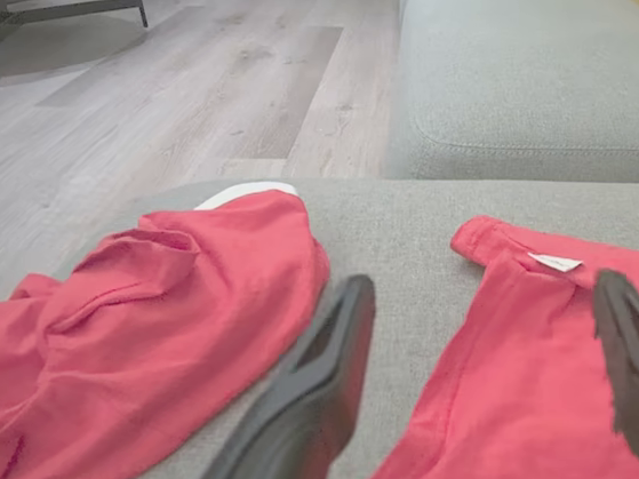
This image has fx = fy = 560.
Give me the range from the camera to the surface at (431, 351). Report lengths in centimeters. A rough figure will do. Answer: Approx. 30 centimeters.
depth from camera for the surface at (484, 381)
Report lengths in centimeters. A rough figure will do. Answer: Approx. 26 centimeters.
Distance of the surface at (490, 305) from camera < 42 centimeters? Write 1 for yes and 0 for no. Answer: 1
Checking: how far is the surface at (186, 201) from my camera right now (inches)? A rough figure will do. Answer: Approx. 19 inches.
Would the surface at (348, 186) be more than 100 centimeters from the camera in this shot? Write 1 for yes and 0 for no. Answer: 0
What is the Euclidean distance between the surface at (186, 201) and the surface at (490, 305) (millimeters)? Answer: Approx. 276 millimeters.
